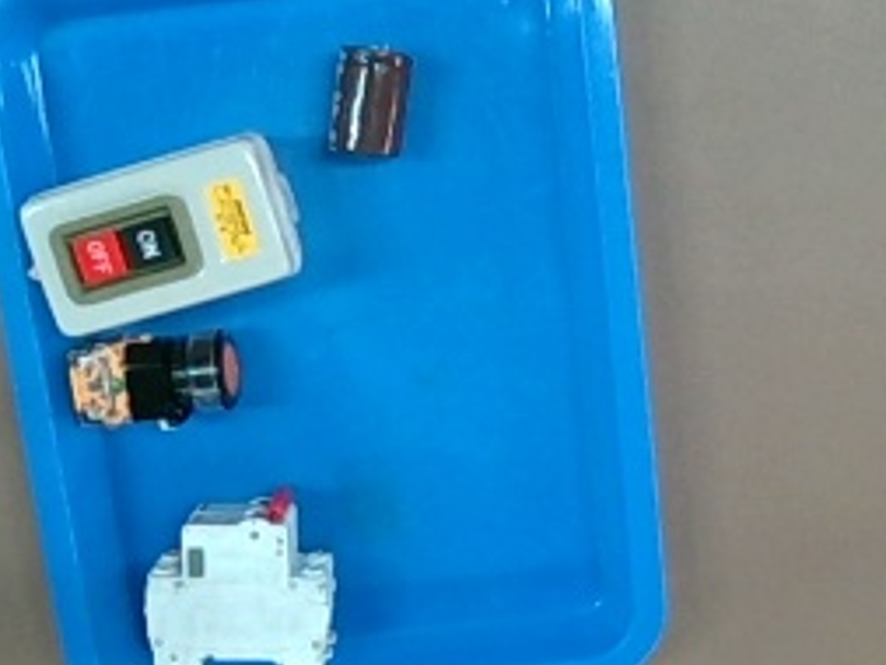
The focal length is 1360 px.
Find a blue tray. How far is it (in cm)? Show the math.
Position in the image: (446, 400)
Opposite edges: (12, 356), (634, 282)
Apparent size = √((634 - 12)² + (356 - 282)²) = 626 px
Actual size ≈ 25.9 cm
Depth = focal length × actual size / apparent size = 1360 × 25.9 / 626 = 56.3 cm
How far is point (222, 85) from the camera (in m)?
0.567
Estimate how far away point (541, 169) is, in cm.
57.4
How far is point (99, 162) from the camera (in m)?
0.574
